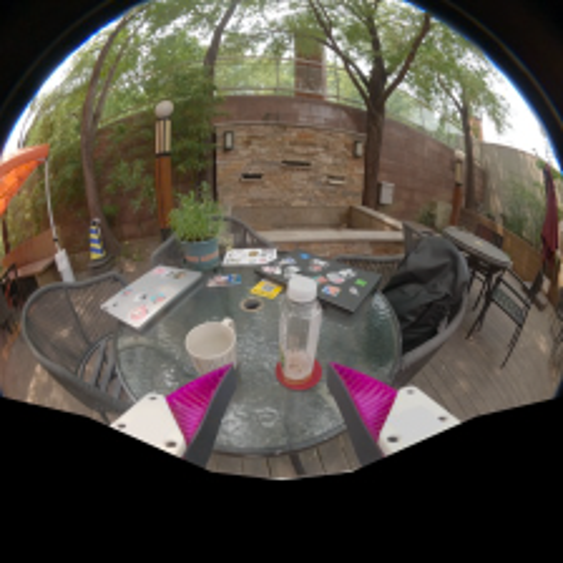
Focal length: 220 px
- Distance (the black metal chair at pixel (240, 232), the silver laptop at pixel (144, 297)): 0.826 meters
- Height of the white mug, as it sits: 0.082 meters
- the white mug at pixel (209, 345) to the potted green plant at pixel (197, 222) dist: 0.455 meters
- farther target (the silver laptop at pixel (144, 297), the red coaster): The silver laptop
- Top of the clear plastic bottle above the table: 0.188 meters
